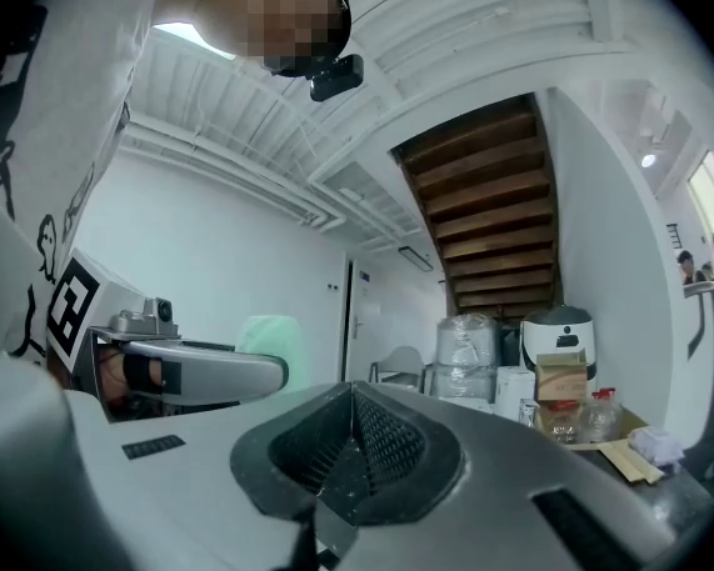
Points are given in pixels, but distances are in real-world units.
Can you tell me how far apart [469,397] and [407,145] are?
226.1 centimetres

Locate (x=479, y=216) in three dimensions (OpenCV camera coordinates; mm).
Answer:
(1227, -692, 1663)

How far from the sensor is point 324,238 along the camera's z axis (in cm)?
263.1

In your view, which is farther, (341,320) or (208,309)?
(341,320)

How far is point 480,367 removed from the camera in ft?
4.252

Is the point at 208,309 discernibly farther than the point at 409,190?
No

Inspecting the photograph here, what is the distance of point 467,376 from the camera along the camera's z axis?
1327 mm

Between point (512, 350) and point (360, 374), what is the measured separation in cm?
209.3

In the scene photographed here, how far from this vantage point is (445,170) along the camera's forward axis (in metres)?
1.500

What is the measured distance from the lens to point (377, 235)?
10.124 feet

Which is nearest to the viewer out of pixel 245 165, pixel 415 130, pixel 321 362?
pixel 415 130

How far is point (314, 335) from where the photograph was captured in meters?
2.341

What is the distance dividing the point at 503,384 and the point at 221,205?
9.346 feet

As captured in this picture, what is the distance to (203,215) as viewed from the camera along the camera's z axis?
4.924 ft

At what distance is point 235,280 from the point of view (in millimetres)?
1724

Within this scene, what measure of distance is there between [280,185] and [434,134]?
60.70 inches

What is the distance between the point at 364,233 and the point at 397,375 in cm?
275.9

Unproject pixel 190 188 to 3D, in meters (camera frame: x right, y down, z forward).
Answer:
(-1.645, -0.991, 1.390)

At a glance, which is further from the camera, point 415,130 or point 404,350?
point 404,350

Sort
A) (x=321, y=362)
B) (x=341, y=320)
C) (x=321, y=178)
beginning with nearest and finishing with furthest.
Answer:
1. (x=321, y=178)
2. (x=321, y=362)
3. (x=341, y=320)

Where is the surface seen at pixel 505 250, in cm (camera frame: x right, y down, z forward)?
(164.4, -39.5, 178.2)

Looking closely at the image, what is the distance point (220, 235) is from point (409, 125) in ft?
6.443

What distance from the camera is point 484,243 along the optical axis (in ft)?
5.927
